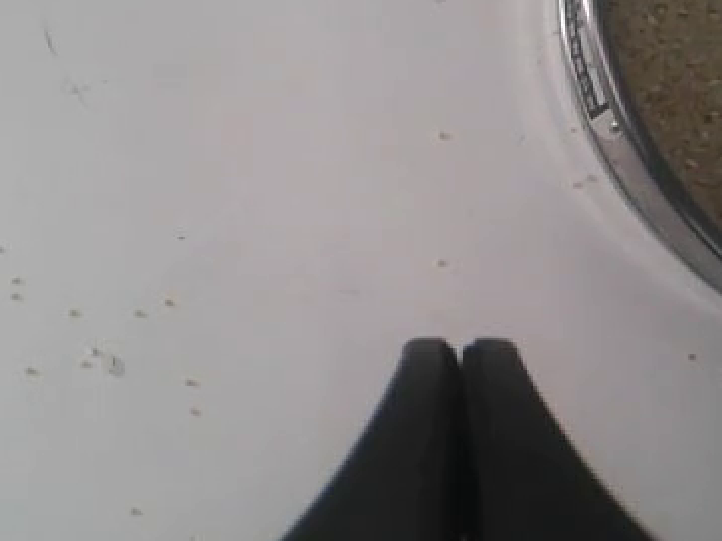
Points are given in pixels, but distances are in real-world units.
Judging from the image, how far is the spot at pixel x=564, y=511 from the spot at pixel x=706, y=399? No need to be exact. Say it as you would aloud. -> twenty centimetres
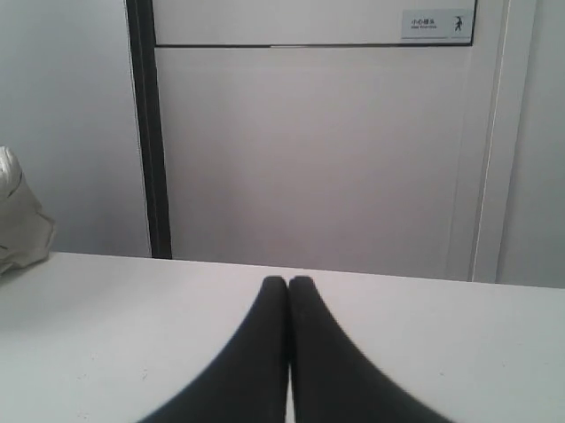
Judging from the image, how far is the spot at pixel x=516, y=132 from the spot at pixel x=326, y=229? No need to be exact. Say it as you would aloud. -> forty-nine centimetres
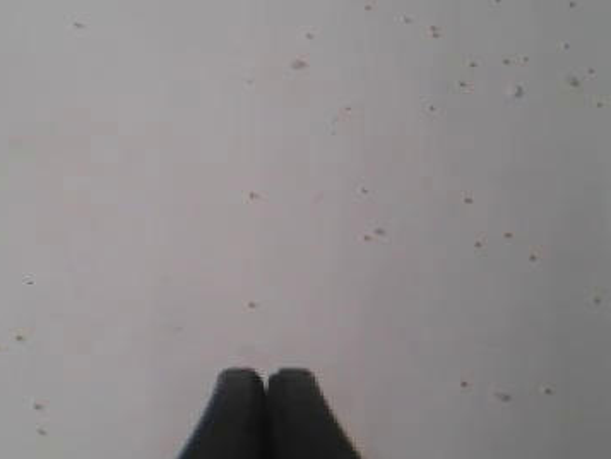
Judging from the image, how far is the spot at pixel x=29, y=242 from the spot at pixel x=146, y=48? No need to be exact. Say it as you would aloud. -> seven centimetres
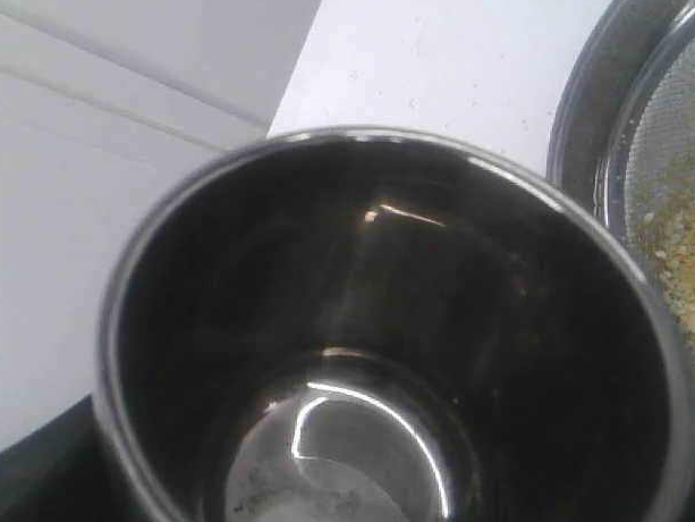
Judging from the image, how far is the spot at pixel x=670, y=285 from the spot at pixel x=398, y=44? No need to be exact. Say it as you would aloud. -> twenty-three centimetres
